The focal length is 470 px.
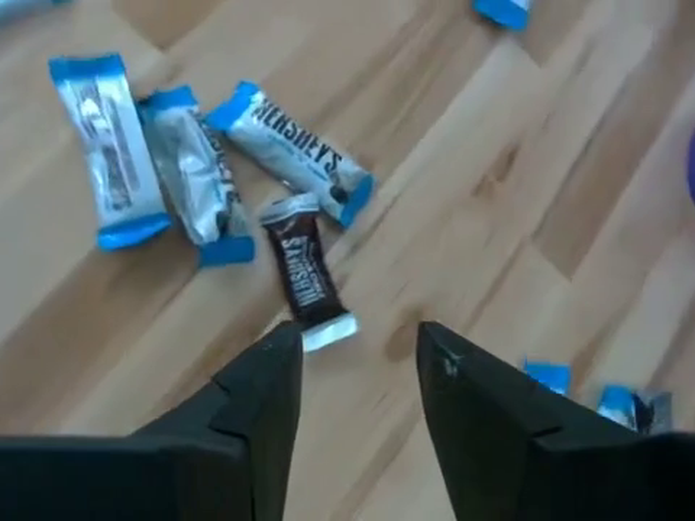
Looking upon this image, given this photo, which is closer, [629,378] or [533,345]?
[533,345]

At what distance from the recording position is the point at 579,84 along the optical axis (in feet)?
1.082

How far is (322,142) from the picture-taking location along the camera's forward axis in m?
0.246

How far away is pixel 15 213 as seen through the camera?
8.05 inches

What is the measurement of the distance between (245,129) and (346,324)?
0.110 meters

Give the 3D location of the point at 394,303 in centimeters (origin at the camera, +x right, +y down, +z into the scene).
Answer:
(2.6, 2.4, 26.4)

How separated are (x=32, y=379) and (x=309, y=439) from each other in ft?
0.435

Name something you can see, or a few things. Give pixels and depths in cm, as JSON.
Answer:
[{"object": "dark bar", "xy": [301, 271], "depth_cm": 23.4}]

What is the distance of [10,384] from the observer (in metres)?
0.197

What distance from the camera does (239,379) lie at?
74mm

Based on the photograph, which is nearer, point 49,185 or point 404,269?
point 49,185

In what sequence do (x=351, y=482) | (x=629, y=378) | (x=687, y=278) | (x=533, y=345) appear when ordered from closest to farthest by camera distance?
(x=351, y=482), (x=533, y=345), (x=629, y=378), (x=687, y=278)

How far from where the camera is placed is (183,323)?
22.4 centimetres

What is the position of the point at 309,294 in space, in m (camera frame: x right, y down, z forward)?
(-0.020, 0.017, 0.234)

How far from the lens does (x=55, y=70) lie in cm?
20.9

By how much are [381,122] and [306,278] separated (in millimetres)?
106

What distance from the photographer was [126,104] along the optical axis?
0.693 ft

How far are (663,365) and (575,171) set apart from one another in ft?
0.474
